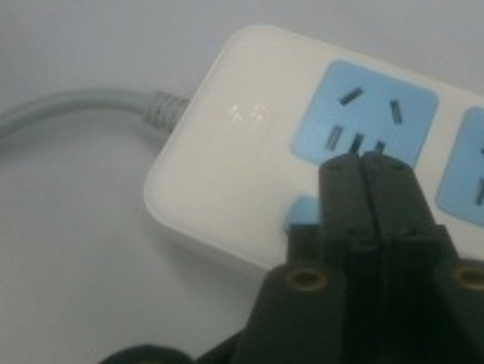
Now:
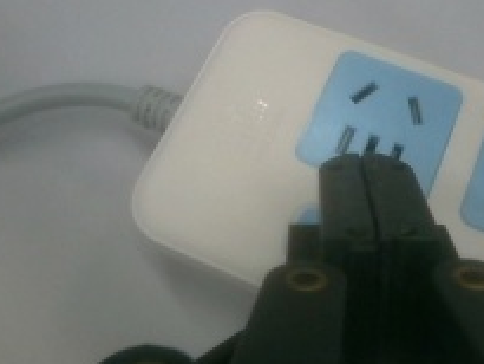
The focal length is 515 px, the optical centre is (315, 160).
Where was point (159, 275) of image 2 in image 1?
[165, 262]
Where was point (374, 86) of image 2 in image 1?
[359, 90]
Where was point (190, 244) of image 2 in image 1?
[195, 228]
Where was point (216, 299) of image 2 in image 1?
[217, 283]
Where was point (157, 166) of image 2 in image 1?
[166, 160]
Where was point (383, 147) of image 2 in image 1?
[368, 144]
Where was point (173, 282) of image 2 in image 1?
[178, 268]
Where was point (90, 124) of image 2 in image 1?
[104, 127]
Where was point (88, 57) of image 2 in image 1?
[102, 68]
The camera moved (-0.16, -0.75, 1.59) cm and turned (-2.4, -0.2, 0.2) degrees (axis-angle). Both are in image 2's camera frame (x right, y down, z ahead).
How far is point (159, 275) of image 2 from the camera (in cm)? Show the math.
Same point in image 1: (165, 262)
Lens distortion: small
Without the rotation = (165, 262) rotated by (2.4, 0.2, -0.2) degrees = (168, 240)
Shift in y = 240 - 275 = -35 px
Pixels from centre = 240 - 160 = 80 px
Depth = (focal length * move down - pixels from centre * move ahead) / shift = (515 * (-0.75) - 80 * 1.59) / (-35) = (-386.25 - 127.2) / (-35) = -513.45 / (-35) = 14.7 cm
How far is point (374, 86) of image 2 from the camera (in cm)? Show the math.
Same point in image 1: (359, 90)
Lens distortion: small
Without the rotation = (359, 90) rotated by (2.4, 0.2, -0.2) degrees = (361, 68)
Shift in y = 68 - 86 = -18 px
Pixels from centre = 68 - 160 = -92 px
Depth = (focal length * move down - pixels from centre * move ahead) / shift = (515 * (-0.75) - (-92) * 1.59) / (-18) = (-386.25 - (-146.28)) / (-18) = -239.97 / (-18) = 13.3 cm
